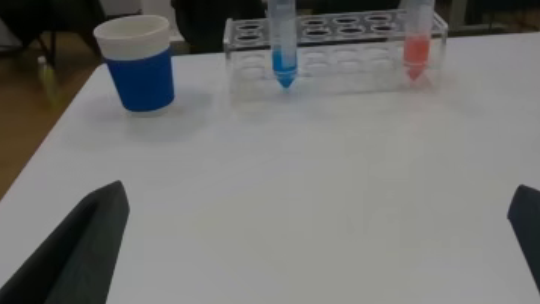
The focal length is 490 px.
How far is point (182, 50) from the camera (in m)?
2.04
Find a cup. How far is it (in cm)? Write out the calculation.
Position in the image: (148, 86)
Opposite edges: (130, 17), (137, 111)
Size in pixels = sqrt((137 - 130)^2 + (111 - 17)^2) = 94 px
True size: about 10.4 cm
Depth = focal length * true size / size in pixels = 490 * 10.4 / 94 = 54.2 cm
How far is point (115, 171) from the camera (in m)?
0.46
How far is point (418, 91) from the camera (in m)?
0.55
